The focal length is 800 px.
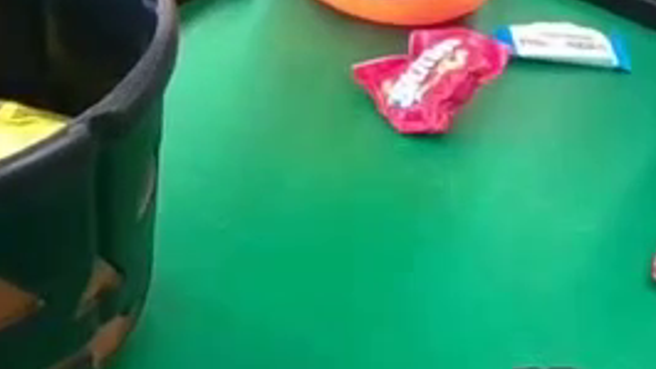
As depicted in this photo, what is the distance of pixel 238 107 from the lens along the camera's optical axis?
1.472 feet

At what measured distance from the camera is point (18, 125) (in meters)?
0.31

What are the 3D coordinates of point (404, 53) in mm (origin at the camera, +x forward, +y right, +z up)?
(505, 49, 80)

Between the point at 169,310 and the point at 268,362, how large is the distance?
1.86 inches

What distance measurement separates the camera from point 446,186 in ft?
1.37

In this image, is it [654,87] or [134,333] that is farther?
[654,87]

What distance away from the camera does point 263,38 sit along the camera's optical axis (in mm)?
501

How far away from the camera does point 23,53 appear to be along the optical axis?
0.33 m

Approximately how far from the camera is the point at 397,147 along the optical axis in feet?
1.44

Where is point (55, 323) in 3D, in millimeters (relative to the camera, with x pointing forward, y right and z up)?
(246, -77, -41)

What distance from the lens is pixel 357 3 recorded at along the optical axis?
0.50 m

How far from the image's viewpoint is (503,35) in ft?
1.74

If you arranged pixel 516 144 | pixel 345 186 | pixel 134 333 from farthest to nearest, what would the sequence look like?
1. pixel 516 144
2. pixel 345 186
3. pixel 134 333

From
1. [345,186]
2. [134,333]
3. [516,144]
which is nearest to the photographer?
[134,333]

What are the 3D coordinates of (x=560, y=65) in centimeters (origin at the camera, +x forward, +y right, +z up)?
(51.9, 15.3, 7.9)

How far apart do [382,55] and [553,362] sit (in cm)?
23.5

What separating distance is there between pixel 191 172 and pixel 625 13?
35.7 centimetres

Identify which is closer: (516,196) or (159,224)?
(159,224)

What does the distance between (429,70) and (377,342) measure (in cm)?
17.4

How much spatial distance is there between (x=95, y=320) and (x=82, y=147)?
0.08m

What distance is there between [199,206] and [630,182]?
0.766 feet

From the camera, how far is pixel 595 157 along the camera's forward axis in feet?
1.47

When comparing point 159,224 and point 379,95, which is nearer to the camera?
point 159,224
